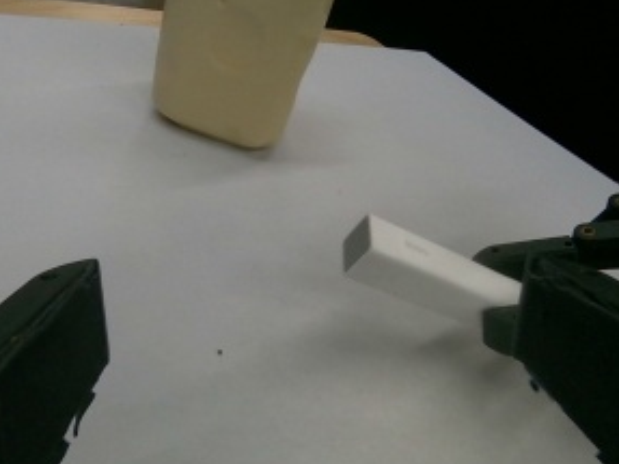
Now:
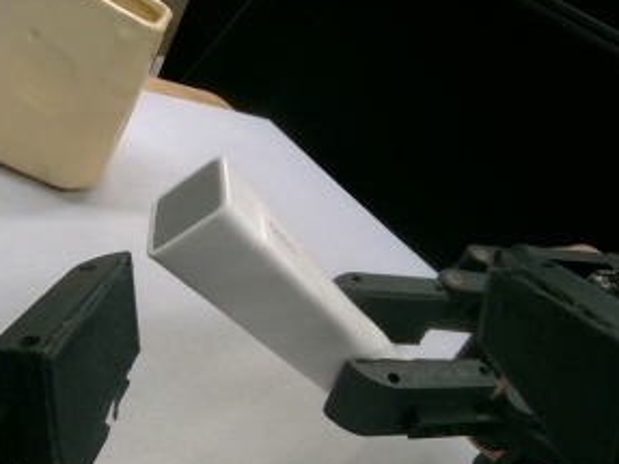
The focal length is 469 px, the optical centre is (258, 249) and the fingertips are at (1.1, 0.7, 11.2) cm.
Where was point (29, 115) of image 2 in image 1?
[220, 81]
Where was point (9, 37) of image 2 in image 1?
[200, 7]
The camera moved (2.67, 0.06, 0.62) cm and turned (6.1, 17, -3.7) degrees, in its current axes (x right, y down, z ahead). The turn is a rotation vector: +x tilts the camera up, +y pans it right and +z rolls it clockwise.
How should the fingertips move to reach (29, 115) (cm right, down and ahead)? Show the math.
Same point in image 1: (220, 81)
Lens distortion: small
With the camera's turn undone = (220, 81) rotated by (-6.1, -17, 3.7) degrees = (86, 120)
Shift in x = 86 - 29 = 57 px
Pixels from centre = 86 - 258 = -172 px
Depth = (focal length * move right - pixels from centre * move ahead) / shift = (469 * 2.67 - (-172) * 0.62) / 57 = (1252.23 - (-106.64)) / 57 = 1358.87 / 57 = 23.8 cm
Right of the camera = (x - centre x) * depth / focal length = (29 - 258) * 23.8 / 469 = -11.6 cm
Down from the camera = (y - centre y) * depth / focal length = (115 - 249) * 23.8 / 469 = -6.8 cm
From the fingertips = (right, down, depth) - fingertips = (-11.6, -6.8, 23.8) - (1.1, 0.7, 11.2) = (-12.7, -7.5, 12.6) cm
Would the fingertips close on that exact spot? no
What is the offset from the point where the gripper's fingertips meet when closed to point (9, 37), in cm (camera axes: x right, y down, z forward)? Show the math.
Same point in image 1: (200, 7)
Lens distortion: small
With the camera's turn undone = (200, 7) rotated by (-6.1, -17, 3.7) degrees = (71, 44)
Shift in x = 71 - 9 = 62 px
Pixels from centre = 71 - 258 = -187 px
Depth = (focal length * move right - pixels from centre * move ahead) / shift = (469 * 2.67 - (-187) * 0.62) / 62 = (1252.23 - (-115.94)) / 62 = 1368.17 / 62 = 22.1 cm
Right of the camera ~ -11.9 cm
Down from the camera ~ -10.1 cm
From the fingertips = (right, down, depth) - fingertips = (-11.9, -10.1, 22.1) - (1.1, 0.7, 11.2) = (-13.0, -10.8, 10.9) cm
Would the fingertips close on that exact spot? no
